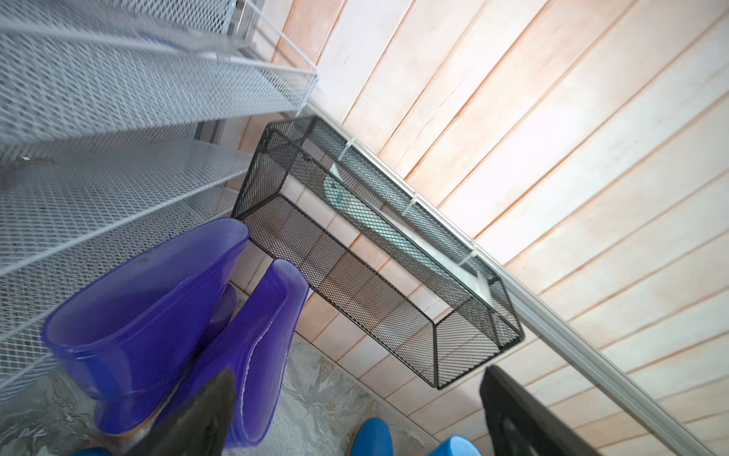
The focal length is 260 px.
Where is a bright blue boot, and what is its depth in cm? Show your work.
Position in the image: (373, 440)
Opposite edges: (355, 436), (391, 436)
Apparent size = 391 - 355 = 36 px
Real size ~ 6.4 cm
Depth = focal length * real size / apparent size = 260 * 6.4 / 36 = 46.2 cm
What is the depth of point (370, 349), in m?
0.536
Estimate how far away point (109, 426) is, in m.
0.283
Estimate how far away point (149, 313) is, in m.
0.189
